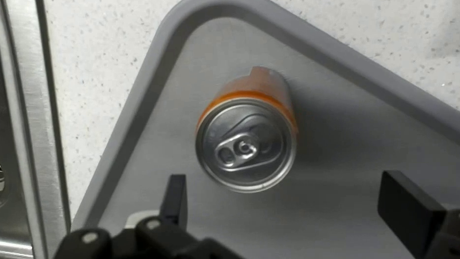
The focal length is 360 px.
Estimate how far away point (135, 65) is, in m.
0.281
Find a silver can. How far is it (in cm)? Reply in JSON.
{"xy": [246, 142], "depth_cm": 17.9}
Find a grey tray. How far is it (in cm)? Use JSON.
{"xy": [375, 126], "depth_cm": 26.5}
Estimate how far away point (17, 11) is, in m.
0.278
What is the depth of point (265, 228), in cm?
30.9
